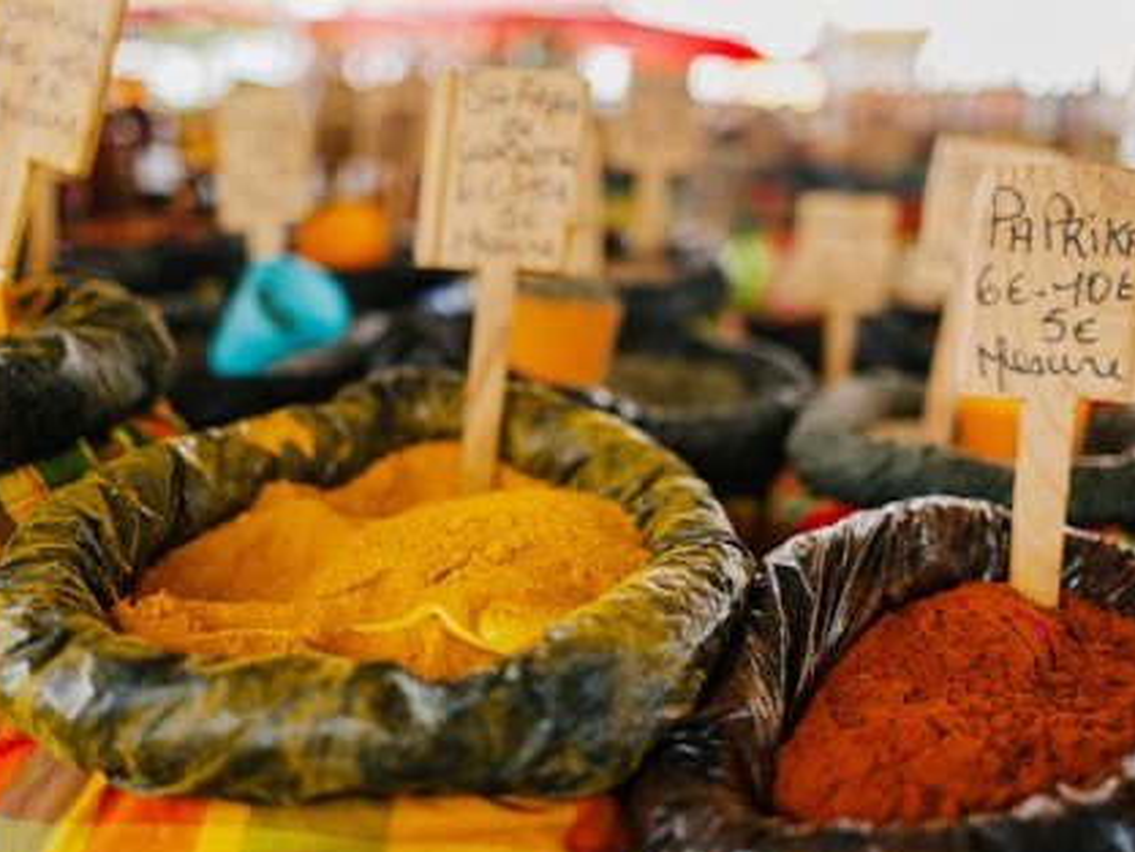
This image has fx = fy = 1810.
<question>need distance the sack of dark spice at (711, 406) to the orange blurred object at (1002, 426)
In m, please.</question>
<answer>0.275 m.</answer>
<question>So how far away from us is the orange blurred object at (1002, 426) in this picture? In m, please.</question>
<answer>1.176 m.</answer>
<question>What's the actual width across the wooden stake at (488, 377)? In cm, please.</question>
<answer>2.0 cm.</answer>
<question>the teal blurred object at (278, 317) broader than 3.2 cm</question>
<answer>Yes.</answer>
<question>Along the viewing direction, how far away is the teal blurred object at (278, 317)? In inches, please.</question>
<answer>52.4 in.</answer>
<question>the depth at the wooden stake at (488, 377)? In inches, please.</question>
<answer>40.5 in.</answer>
